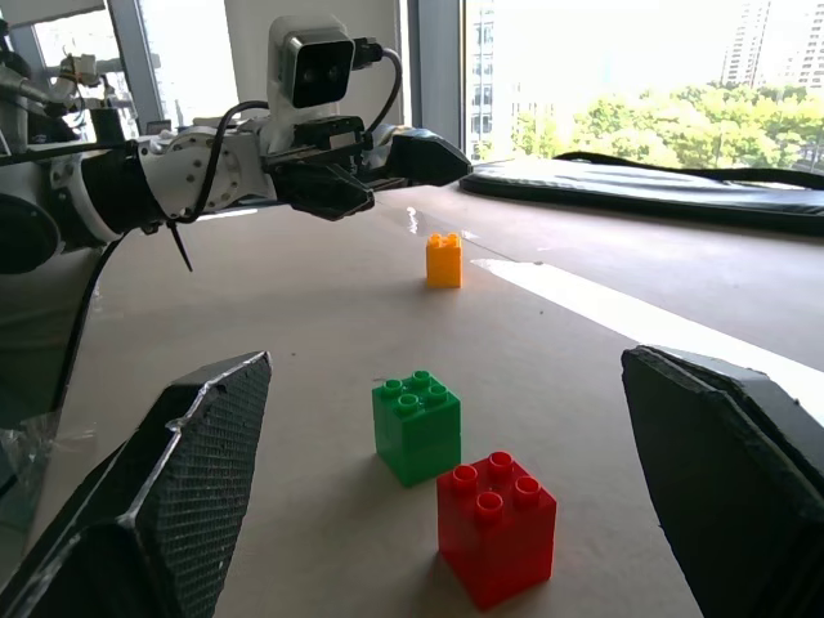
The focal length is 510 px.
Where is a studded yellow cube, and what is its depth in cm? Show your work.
Location: (444, 258)
Edges: (444, 236), (444, 289)
Size in the image = 289 − 236 = 53 px
Physical size ≈ 4.6 cm
Distance from the camera = focal length × physical size ÷ size in the image = 510 × 4.6 ÷ 53 = 44.3 cm
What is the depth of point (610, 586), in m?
0.181
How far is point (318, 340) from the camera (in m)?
0.371
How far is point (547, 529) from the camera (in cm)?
17.3
